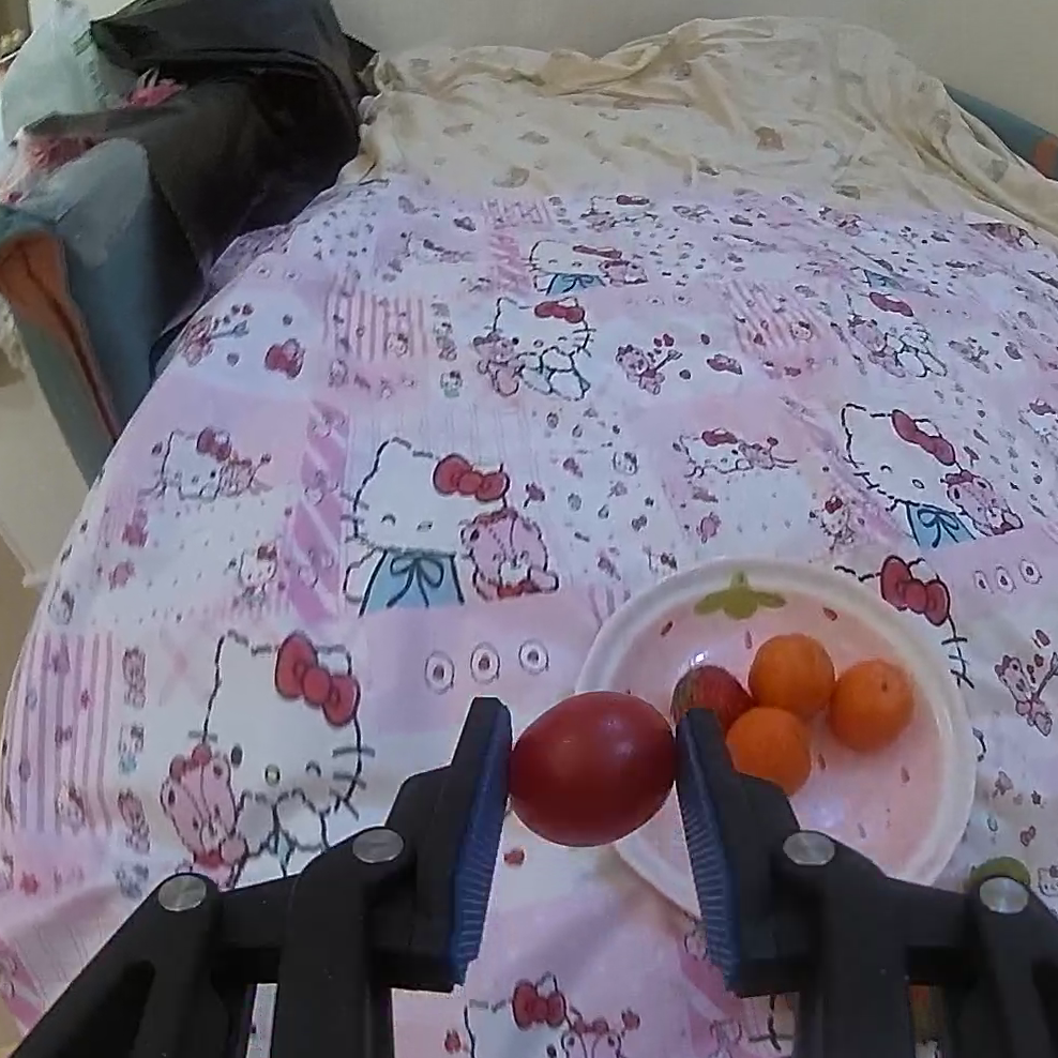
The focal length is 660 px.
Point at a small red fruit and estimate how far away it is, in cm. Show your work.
Pixel: (707, 688)
Endpoints: (681, 677), (731, 727)
Span in pixels = √((731 - 681)² + (727 - 677)²) = 71 px
Actual span ≈ 3.2 cm
Depth = focal length × actual span / span in pixels = 660 × 3.2 / 71 = 29.7 cm
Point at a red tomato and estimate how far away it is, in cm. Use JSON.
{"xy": [594, 765], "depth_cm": 11.1}
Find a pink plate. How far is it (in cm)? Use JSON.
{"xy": [897, 803], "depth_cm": 28.1}
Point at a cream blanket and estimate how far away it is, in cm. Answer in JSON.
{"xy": [743, 102], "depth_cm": 104.9}
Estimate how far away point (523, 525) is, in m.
0.352
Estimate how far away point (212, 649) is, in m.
0.271
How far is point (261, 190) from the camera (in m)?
0.761
